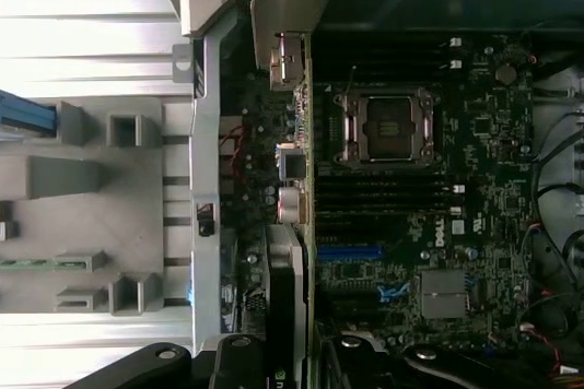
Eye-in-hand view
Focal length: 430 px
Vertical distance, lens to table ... 0.421 metres
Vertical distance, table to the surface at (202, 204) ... 0.165 metres
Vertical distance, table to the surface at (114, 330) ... 0.000 metres
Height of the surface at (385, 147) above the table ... 0.017 metres
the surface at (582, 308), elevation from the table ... 0.043 metres
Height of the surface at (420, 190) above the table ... 0.015 metres
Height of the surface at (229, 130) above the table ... 0.047 metres
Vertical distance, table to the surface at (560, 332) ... 0.020 metres
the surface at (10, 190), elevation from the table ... 0.143 metres
